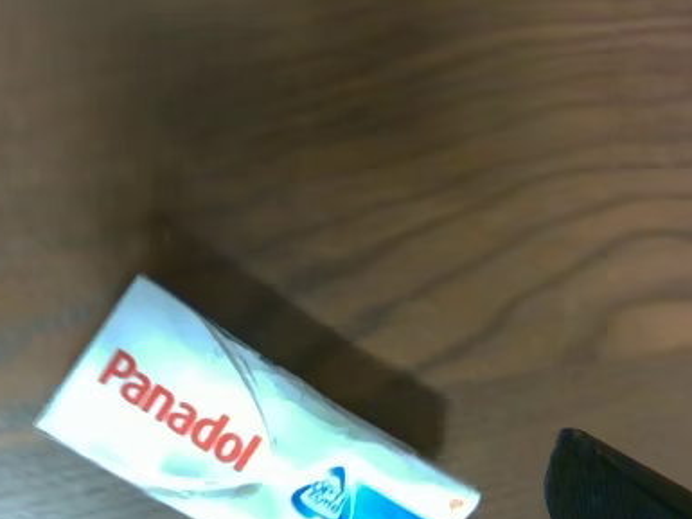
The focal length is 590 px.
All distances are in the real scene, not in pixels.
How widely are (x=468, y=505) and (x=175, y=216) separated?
0.411 ft

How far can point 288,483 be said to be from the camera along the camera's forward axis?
16.0 cm

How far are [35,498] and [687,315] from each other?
23.9cm

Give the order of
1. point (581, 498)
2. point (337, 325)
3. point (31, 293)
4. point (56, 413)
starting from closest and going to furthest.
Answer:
point (581, 498) < point (56, 413) < point (31, 293) < point (337, 325)

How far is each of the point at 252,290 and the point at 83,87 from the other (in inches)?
3.38

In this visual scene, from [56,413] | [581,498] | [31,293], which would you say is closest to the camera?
[581,498]

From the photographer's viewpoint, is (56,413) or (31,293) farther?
(31,293)

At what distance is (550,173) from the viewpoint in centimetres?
22.4

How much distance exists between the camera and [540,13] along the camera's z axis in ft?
0.741

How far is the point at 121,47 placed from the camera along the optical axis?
182mm

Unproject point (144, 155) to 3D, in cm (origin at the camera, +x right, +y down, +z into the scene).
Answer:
(-6.5, -3.4, 18.2)

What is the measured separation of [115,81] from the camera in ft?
0.593

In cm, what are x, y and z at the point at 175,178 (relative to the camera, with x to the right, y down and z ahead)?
(-5.6, -2.6, 18.5)

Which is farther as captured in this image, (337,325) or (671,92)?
(671,92)

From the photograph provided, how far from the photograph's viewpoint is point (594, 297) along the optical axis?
22.7 cm

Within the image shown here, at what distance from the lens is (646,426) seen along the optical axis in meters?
0.231

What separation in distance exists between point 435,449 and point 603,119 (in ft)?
0.445

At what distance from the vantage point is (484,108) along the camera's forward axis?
218mm

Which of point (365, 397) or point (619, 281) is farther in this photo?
point (619, 281)

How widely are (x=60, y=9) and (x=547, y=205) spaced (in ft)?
0.593

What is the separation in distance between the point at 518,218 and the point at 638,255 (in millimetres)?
50

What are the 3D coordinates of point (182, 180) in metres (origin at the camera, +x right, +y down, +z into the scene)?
(-0.054, -0.026, 0.186)

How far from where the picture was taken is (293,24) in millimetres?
199
